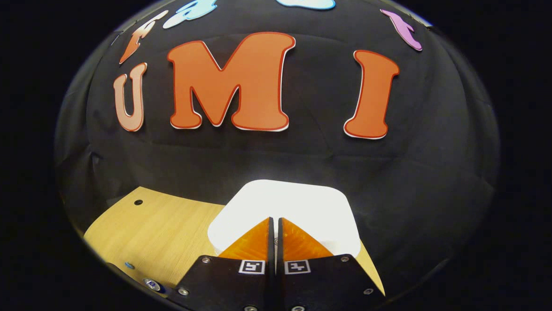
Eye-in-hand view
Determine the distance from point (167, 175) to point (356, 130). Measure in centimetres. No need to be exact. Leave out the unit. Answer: 73
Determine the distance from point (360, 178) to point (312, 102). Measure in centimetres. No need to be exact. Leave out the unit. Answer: 32
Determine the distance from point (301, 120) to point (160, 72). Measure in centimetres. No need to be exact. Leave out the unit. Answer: 48
